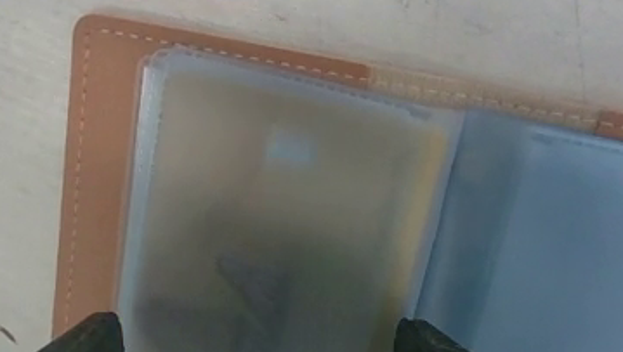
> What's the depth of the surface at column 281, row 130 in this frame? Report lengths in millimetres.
149 millimetres
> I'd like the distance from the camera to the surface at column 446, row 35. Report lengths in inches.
5.7 inches
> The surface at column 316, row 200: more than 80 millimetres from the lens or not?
yes
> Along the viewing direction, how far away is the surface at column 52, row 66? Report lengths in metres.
0.154 metres
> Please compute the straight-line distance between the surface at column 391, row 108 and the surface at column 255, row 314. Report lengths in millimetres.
51 millimetres
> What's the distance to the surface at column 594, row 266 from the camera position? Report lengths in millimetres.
143 millimetres
